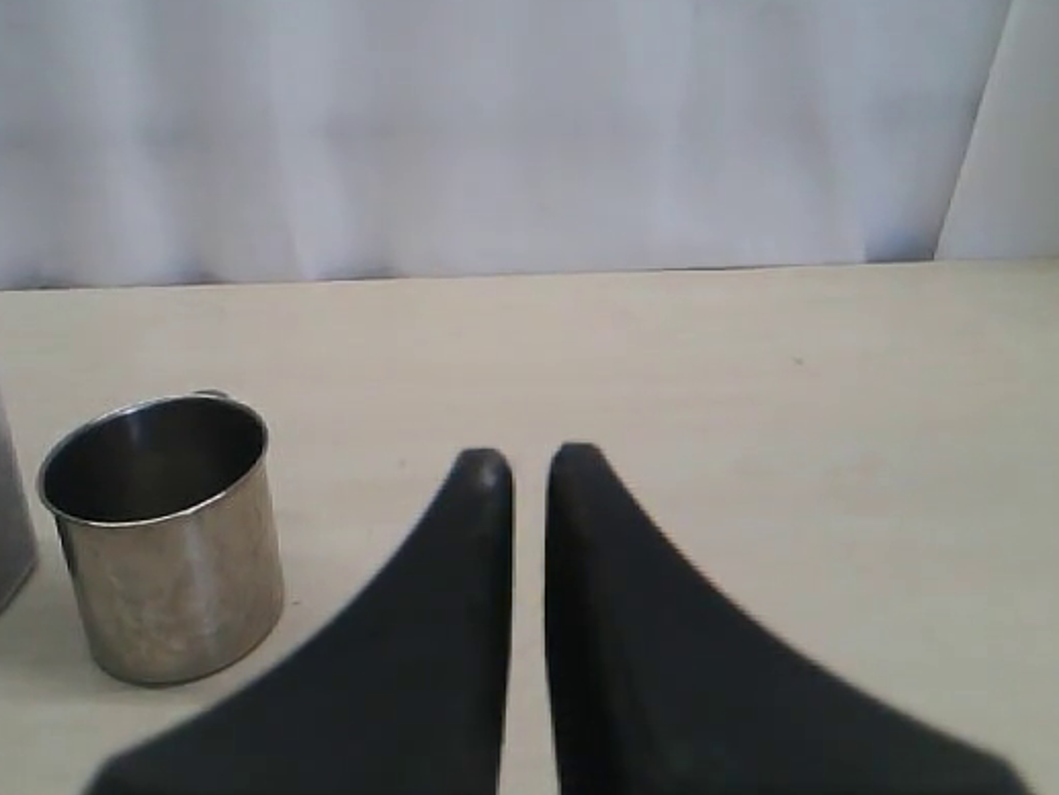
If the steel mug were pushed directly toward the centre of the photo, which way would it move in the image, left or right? right
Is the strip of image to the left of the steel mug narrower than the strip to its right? yes
